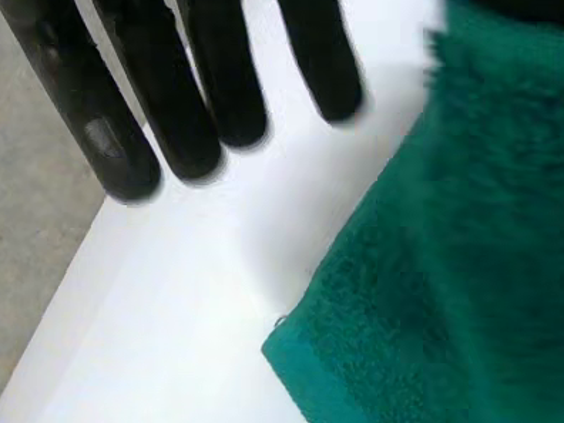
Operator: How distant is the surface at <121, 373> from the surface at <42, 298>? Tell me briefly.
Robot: About 24.7 cm.
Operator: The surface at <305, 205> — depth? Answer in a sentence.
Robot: The camera is 26.0 cm from the surface at <305, 205>.
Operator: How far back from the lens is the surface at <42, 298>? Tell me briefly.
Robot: Depth: 54.3 cm.
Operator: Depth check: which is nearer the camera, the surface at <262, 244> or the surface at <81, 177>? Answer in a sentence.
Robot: The surface at <262, 244> is in front.
